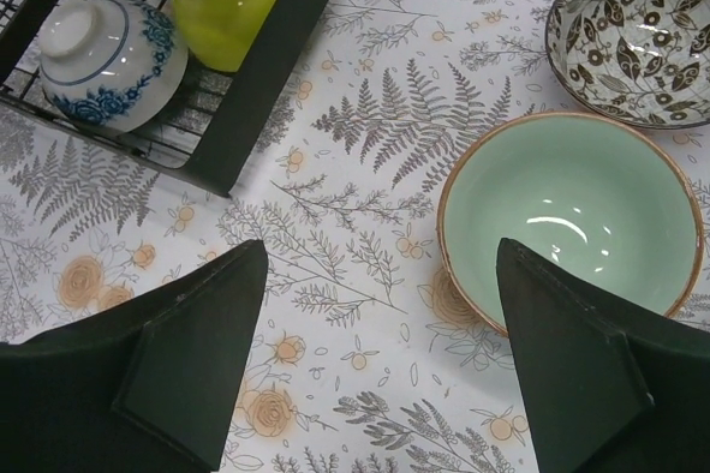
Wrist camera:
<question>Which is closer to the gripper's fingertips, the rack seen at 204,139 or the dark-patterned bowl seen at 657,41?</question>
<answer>The rack.</answer>
